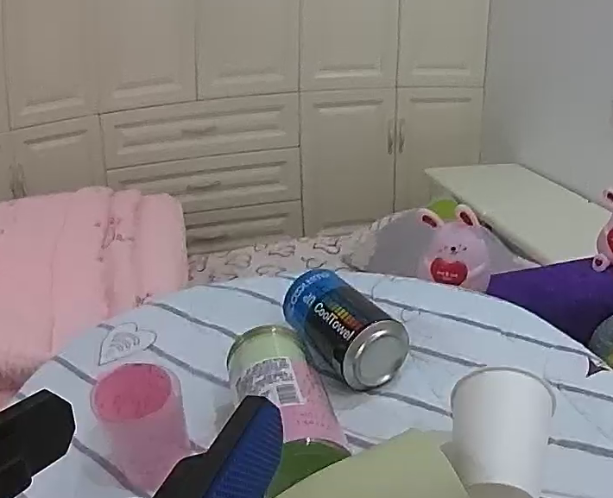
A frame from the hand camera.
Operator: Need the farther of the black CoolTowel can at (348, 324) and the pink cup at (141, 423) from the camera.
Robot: The black CoolTowel can is farther.
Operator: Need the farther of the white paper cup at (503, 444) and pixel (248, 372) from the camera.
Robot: Pixel (248, 372) is farther.
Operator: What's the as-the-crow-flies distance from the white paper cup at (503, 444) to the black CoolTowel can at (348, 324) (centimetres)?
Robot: approx 16.6 centimetres
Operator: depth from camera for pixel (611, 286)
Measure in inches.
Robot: It's about 31.8 inches away.
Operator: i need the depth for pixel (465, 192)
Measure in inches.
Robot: About 64.2 inches from the camera.
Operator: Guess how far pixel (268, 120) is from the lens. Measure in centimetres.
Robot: Around 201.9 centimetres.
